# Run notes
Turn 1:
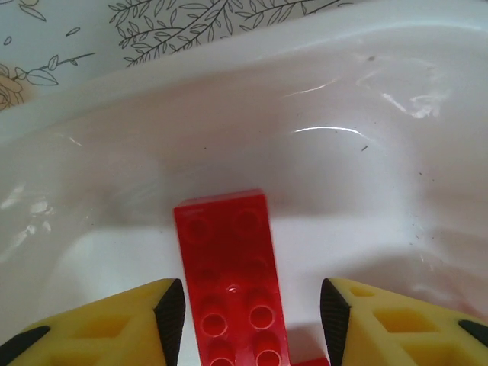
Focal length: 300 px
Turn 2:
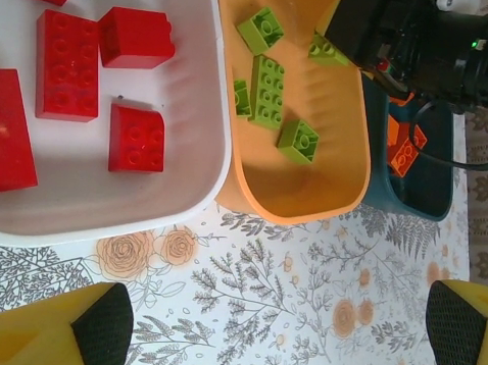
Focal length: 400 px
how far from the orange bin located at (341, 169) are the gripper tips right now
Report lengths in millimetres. Close to 305 millimetres.
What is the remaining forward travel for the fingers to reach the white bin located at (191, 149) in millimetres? 186 millimetres from the fingertips.
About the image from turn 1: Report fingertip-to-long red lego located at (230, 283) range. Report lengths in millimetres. roughly 10 millimetres
